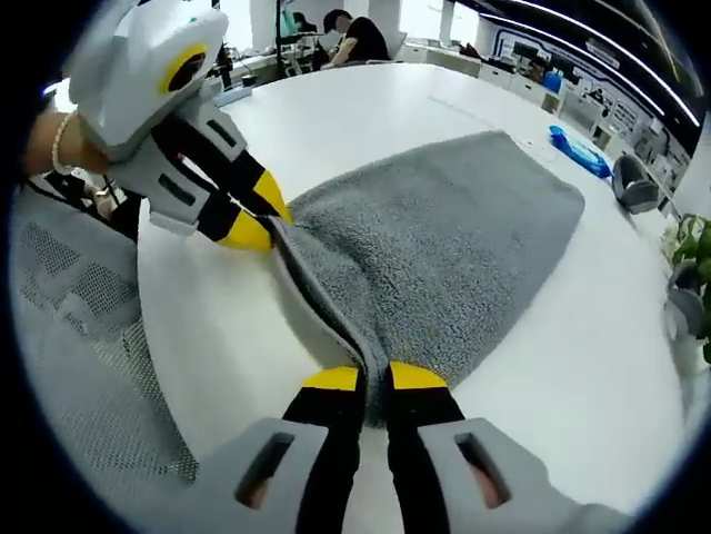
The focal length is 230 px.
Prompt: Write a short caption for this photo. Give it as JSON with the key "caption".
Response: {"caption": "Two yellow-tipped grippers hold the edge of a grey cloth on a white table"}

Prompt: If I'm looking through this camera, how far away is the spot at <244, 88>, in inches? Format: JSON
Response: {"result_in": 16.9}

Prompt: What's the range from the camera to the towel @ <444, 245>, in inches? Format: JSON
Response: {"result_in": 6.3}

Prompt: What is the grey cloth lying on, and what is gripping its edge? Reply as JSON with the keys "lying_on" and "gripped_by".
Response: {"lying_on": "white table", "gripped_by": "two grippers with yellow tips"}

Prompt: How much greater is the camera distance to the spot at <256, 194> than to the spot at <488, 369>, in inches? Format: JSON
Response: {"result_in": 0.9}

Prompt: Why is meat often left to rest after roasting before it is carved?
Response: Resting helps the meat keep more of its juices when it is cut.

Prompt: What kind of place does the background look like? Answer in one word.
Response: Office

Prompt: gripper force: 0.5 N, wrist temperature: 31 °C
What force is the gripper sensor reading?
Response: The gripper force reading is 0.5 N.

